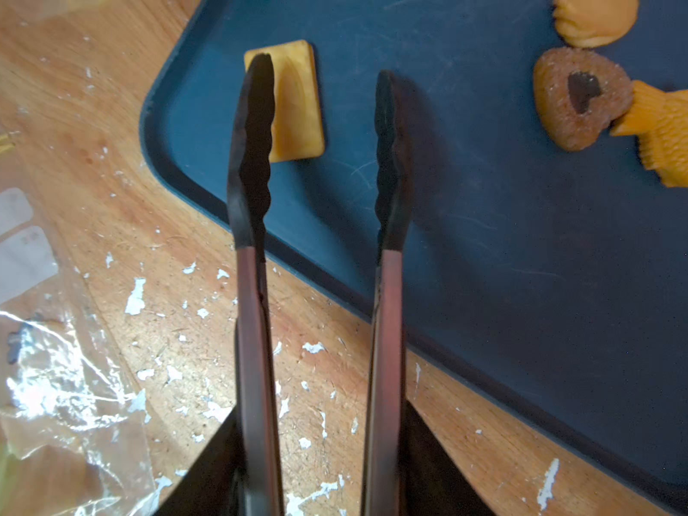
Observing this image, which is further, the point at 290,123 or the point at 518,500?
the point at 518,500

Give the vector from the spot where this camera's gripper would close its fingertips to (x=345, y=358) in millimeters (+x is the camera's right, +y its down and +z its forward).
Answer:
(7, 4, 70)

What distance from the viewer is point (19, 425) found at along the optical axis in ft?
0.47

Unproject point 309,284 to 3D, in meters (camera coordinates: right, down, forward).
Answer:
(-0.019, 0.012, 0.150)

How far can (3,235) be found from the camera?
144mm

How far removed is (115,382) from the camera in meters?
0.15

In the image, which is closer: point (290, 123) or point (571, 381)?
point (290, 123)

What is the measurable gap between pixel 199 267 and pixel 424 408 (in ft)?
0.48

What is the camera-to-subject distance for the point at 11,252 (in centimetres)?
14.5

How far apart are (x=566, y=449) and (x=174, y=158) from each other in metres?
0.26

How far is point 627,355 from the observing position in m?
0.18

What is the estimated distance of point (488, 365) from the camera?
172mm

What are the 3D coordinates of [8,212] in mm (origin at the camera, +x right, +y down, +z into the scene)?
(-185, -23, 145)

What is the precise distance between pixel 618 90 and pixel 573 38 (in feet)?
0.12

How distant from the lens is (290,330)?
6.41 inches

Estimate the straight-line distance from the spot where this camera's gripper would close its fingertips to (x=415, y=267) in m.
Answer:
0.09

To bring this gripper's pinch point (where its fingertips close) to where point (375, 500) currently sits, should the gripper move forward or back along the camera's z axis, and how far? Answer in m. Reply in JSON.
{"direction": "back", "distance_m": 0.030}

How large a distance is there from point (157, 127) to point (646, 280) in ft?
0.94

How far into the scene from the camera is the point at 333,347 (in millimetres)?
165

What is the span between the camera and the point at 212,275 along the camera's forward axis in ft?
0.52

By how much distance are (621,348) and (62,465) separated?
1.037 ft

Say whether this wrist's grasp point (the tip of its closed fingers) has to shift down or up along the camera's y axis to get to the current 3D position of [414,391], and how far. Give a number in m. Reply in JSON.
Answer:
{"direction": "down", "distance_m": 0.022}

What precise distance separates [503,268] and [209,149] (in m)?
0.18

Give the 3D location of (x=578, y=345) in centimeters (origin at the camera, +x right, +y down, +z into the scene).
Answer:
(13.3, 4.7, 17.7)
